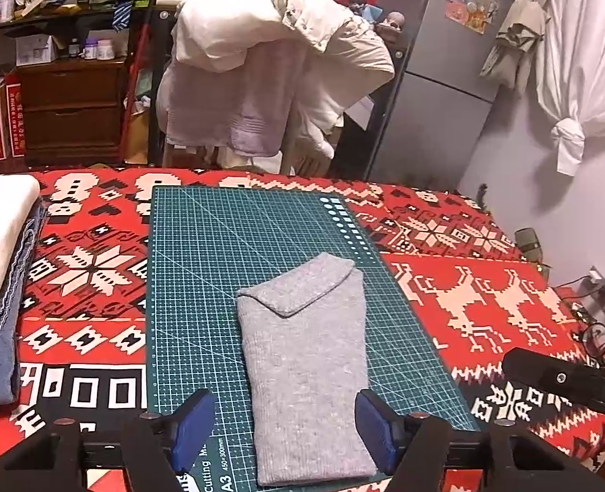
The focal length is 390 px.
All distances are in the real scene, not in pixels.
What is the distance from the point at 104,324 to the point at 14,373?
0.100 m

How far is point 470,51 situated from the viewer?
1.386 m

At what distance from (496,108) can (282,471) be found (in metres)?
1.849

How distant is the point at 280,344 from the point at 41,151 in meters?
1.671

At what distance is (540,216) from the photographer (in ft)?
4.596

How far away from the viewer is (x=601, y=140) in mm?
1092

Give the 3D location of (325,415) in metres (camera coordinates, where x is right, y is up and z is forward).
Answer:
(0.018, -0.125, 0.271)

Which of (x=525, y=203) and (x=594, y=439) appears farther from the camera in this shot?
(x=525, y=203)

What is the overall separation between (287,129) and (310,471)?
0.850 metres

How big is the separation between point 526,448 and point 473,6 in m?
1.704

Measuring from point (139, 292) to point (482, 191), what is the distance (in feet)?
5.677

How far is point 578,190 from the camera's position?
3.981ft

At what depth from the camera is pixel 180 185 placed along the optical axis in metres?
0.548

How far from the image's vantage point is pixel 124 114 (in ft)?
4.680

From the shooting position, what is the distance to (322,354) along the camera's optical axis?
311mm

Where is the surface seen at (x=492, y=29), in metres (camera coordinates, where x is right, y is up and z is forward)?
(0.791, 0.943, 1.324)

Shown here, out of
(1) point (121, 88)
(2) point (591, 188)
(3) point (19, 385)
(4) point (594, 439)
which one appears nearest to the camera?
(3) point (19, 385)

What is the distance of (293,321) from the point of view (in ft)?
1.094

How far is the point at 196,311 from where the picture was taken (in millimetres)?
362

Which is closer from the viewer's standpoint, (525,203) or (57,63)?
(57,63)

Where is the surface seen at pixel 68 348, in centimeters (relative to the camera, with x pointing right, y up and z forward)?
(-20.6, -8.3, 29.1)

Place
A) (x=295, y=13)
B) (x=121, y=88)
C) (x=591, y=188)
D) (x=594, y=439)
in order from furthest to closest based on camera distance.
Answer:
1. (x=121, y=88)
2. (x=591, y=188)
3. (x=295, y=13)
4. (x=594, y=439)

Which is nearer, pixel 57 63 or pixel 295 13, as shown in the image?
pixel 295 13
